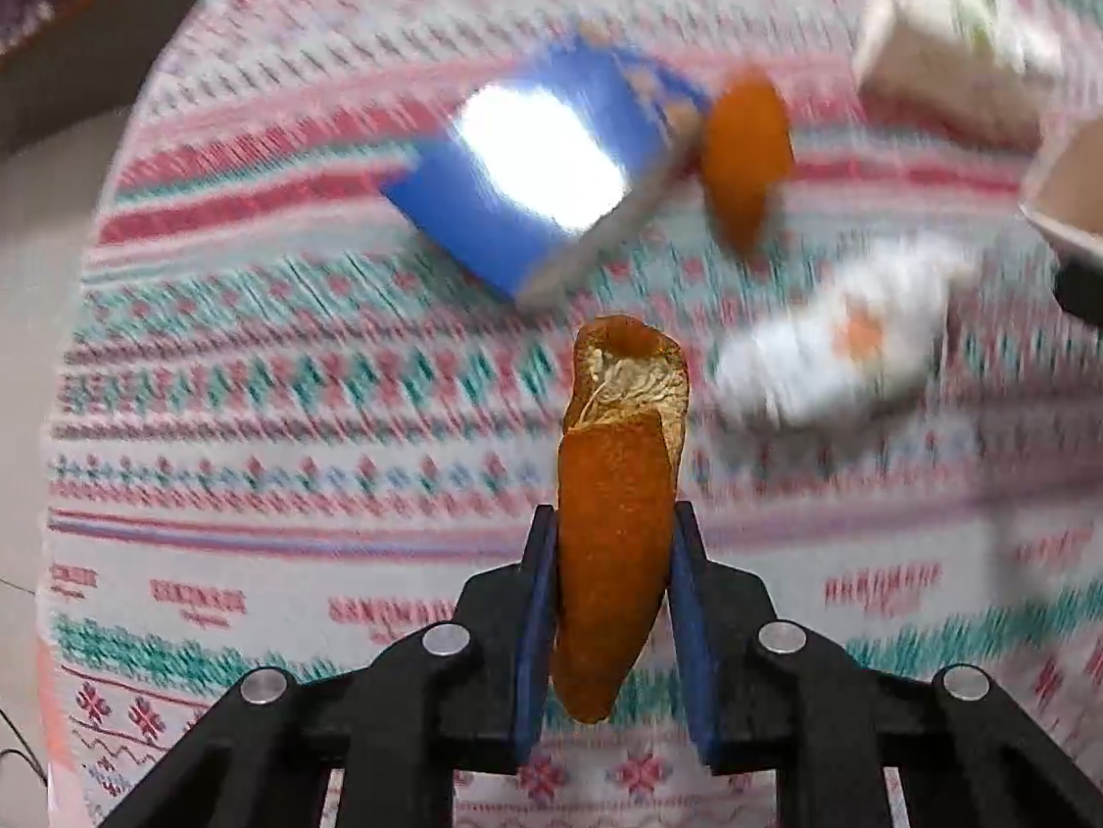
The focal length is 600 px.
<question>Do you know how wide the orange peel near column 615, row 503 is? Reply in plain English.</question>
<answer>To fit around the orange peel near column 615, row 503, the fingers should spread 2.2 centimetres.</answer>
<question>distance from camera to the orange peel near column 615, row 503? Reply in plain English.</question>
<answer>The range from the camera to the orange peel near column 615, row 503 is 10.7 centimetres.</answer>
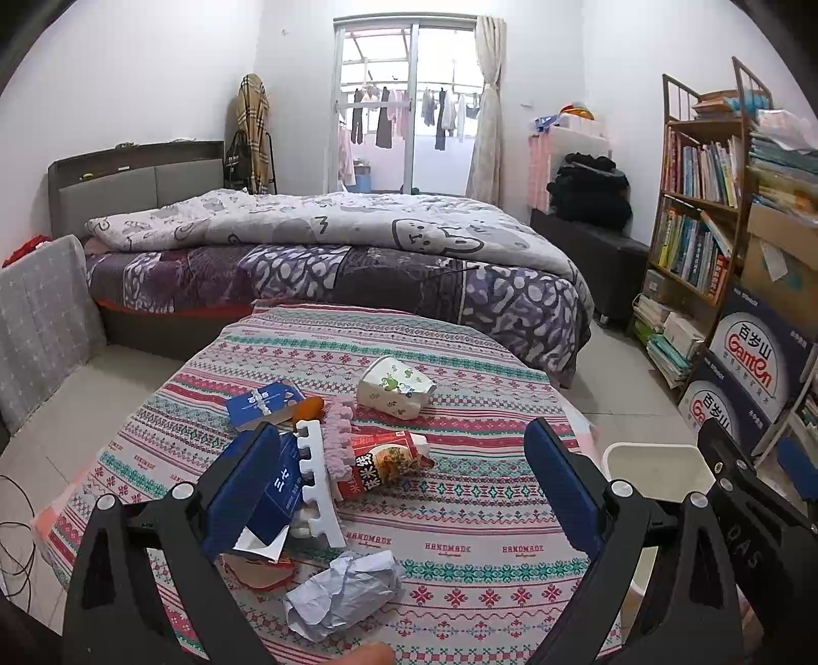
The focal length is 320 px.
<question>distance from camera to the red snack packet near column 384, row 463? Reply in plain English.</question>
<answer>The range from the camera to the red snack packet near column 384, row 463 is 27.1 centimetres.</answer>
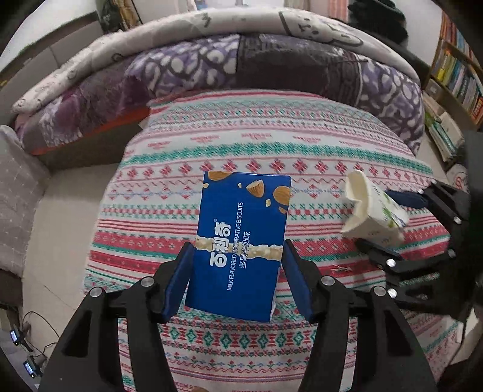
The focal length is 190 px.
<question>distance from camera to the cup near column 371, row 211? Reply in plain English.</question>
<answer>The range from the camera to the cup near column 371, row 211 is 14.5 centimetres.</answer>
